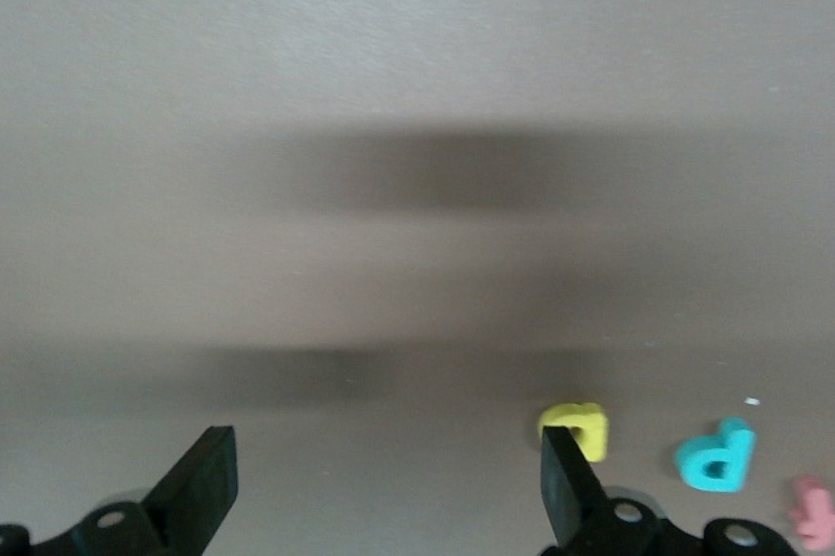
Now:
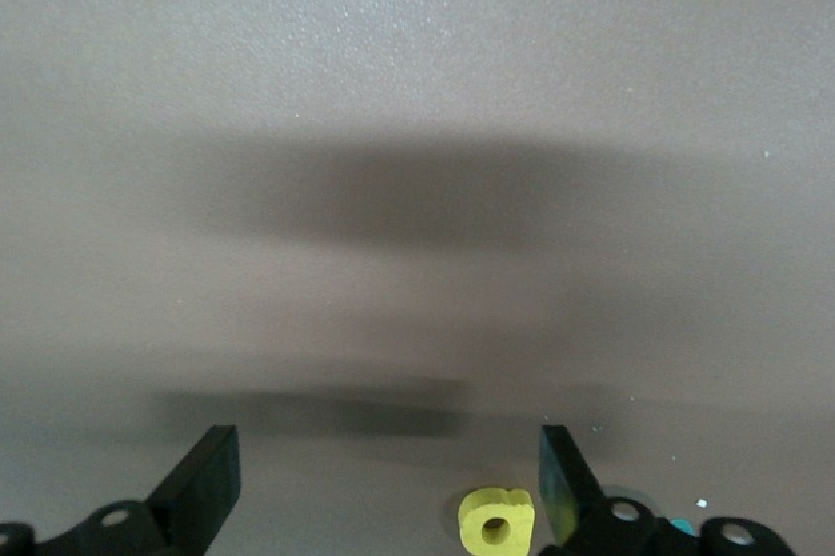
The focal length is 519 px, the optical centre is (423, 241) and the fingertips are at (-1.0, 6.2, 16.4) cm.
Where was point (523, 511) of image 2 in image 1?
[595, 419]
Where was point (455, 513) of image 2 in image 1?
[535, 427]
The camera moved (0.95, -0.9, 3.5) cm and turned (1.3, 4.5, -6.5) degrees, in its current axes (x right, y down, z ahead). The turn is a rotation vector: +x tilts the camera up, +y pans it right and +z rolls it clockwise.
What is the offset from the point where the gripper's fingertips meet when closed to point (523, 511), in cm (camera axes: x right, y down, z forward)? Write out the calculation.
Match in image 1: (595, 419)
Lens distortion: small
With the camera's turn undone = (595, 419) rotated by (-1.3, -4.5, 6.5) degrees = (531, 444)
Shift in y = 444 - 511 = -67 px
Pixels from centre = 444 - 241 = 203 px
Depth = (focal length * move down - pixels from centre * move ahead) / shift = (519 * (-0.9) - 203 * 3.5) / (-67) = (-467.1 - 710.5) / (-67) = -1177.6 / (-67) = 17.6 cm
Right of the camera = (x - centre x) * depth / focal length = (523 - 423) * 17.6 / 519 = 3.4 cm
Down from the camera = (y - centre y) * depth / focal length = (511 - 241) * 17.6 / 519 = 9.2 cm
From the fingertips = (right, down, depth) - fingertips = (3.4, 9.2, 17.6) - (-1.0, 6.2, 16.4) = (4.4, 3.0, 1.2) cm
Between the fingers? no
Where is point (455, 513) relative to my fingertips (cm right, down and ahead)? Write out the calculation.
Match in image 1: (535, 427)
Lens distortion: small
With the camera's turn undone = (535, 427) rotated by (-1.3, -4.5, 6.5) degrees = (472, 447)
Shift in y = 447 - 513 = -66 px
Pixels from centre = 447 - 241 = 206 px
Depth = (focal length * move down - pixels from centre * move ahead) / shift = (519 * (-0.9) - 206 * 3.5) / (-66) = (-467.1 - 721) / (-66) = -1188.1 / (-66) = 18.0 cm
Right of the camera = (x - centre x) * depth / focal length = (455 - 423) * 18.0 / 519 = 1.1 cm
Down from the camera = (y - centre y) * depth / focal length = (513 - 241) * 18.0 / 519 = 9.4 cm
From the fingertips = (right, down, depth) - fingertips = (1.1, 9.4, 18.0) - (-1.0, 6.2, 16.4) = (2.1, 3.2, 1.6) cm
Between the fingers? no
